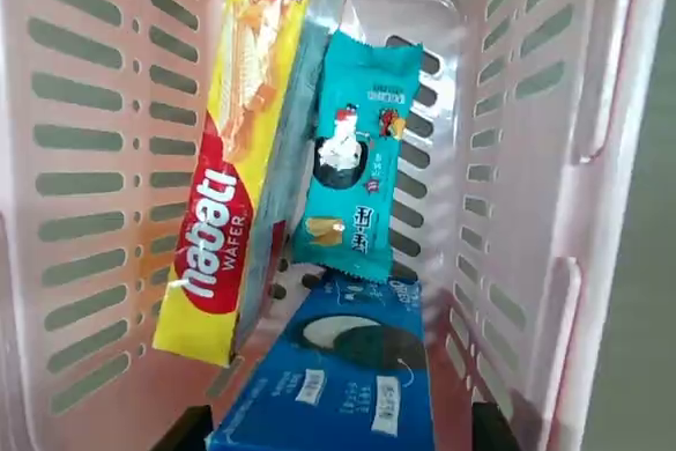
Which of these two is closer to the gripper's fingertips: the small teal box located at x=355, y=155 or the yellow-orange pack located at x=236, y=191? The yellow-orange pack
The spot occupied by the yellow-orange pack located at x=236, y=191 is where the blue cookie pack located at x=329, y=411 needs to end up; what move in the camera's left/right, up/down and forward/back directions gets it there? 0.042 metres to the left, 0.070 metres up, 0.052 metres forward
